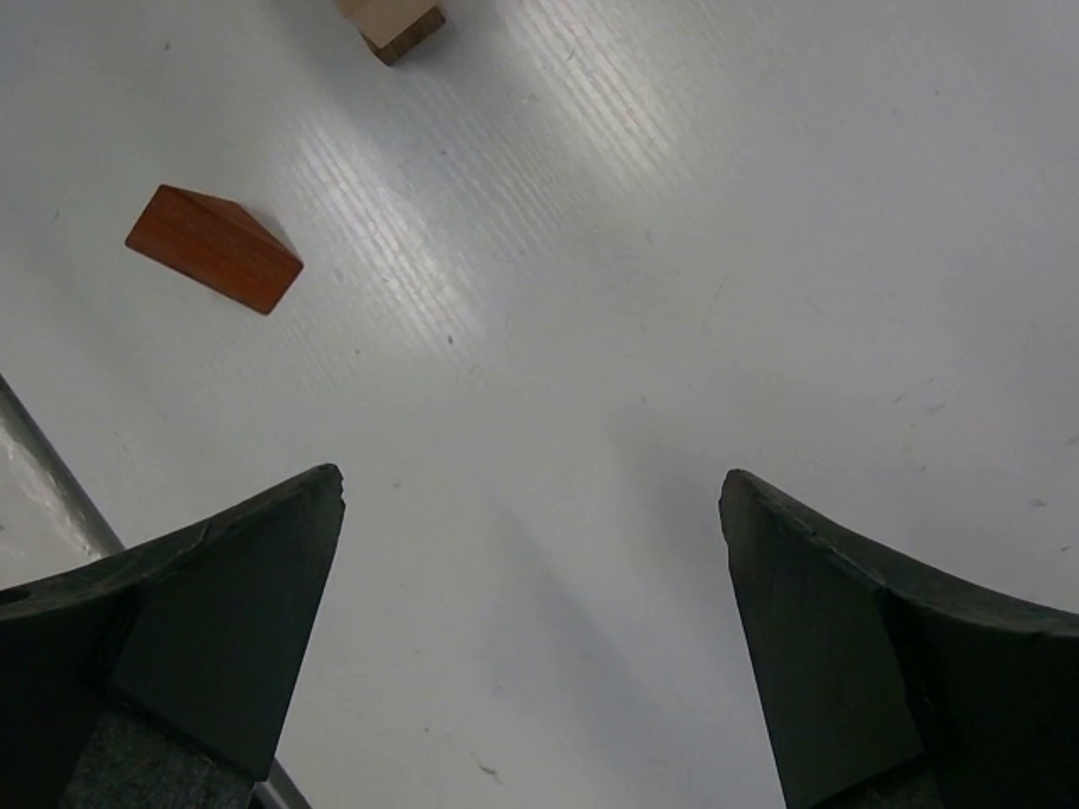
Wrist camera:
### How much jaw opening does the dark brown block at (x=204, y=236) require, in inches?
It's about 1.4 in across.

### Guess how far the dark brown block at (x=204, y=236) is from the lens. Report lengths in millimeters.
The depth is 258 mm.

